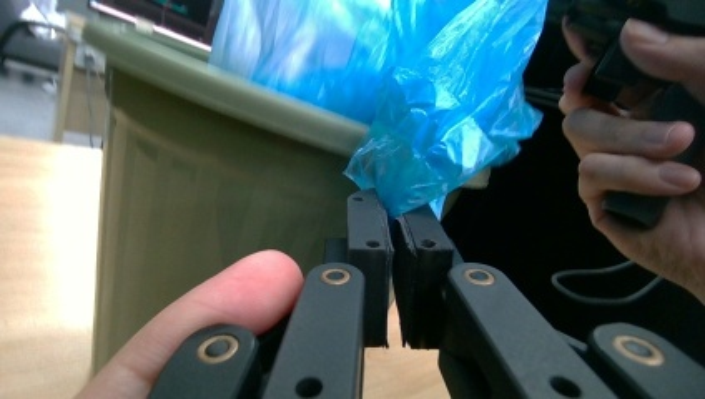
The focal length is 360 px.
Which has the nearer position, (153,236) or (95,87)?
(153,236)

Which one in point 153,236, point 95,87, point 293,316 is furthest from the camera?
point 95,87

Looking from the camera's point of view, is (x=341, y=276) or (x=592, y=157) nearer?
(x=341, y=276)

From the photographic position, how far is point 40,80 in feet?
9.99

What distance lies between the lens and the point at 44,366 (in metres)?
0.21

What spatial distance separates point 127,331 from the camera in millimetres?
161

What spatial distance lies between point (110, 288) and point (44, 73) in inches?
160.71

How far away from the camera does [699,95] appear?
15.5 centimetres

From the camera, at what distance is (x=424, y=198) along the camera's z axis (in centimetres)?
9.8

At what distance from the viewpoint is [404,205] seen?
0.10 m

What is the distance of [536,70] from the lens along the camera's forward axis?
1212mm

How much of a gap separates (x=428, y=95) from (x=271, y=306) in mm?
68

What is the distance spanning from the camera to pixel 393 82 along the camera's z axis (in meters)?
0.10

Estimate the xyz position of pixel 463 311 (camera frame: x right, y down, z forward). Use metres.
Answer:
(0.021, 0.021, 0.066)

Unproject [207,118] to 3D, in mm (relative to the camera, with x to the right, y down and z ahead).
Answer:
(-48, -27, 121)

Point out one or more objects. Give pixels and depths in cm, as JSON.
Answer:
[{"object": "bin wall", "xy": [208, 206], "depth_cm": 13.4}, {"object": "blue bag", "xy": [441, 107], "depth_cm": 9.8}]

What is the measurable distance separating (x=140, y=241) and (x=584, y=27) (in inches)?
9.22

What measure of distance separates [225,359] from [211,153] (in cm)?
8.8
